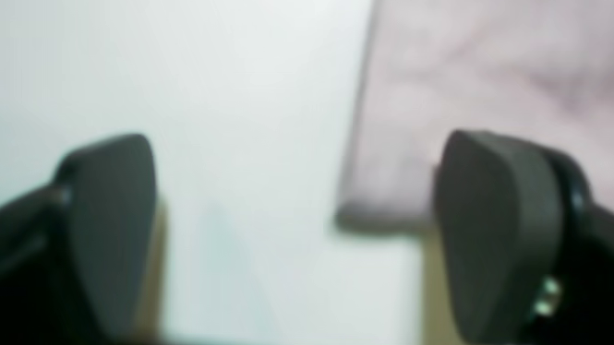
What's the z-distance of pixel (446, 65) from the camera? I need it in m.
0.13 m

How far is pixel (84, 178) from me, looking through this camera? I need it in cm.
8 cm

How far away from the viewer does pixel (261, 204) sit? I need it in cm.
13 cm

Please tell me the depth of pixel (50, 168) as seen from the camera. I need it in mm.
136 mm

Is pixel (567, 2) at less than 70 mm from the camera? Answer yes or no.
no

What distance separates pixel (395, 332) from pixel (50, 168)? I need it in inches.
4 in

